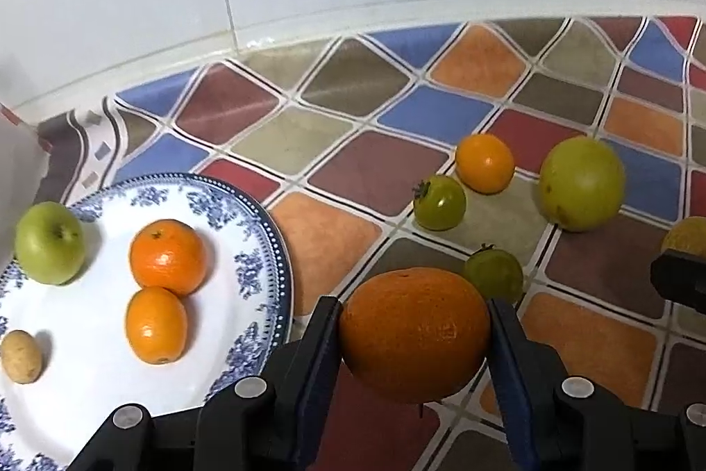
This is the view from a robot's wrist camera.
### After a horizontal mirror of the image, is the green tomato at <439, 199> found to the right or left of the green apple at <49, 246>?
left

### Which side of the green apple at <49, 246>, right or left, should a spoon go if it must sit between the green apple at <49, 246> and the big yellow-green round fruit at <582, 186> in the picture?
right

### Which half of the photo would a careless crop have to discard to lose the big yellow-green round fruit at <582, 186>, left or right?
right

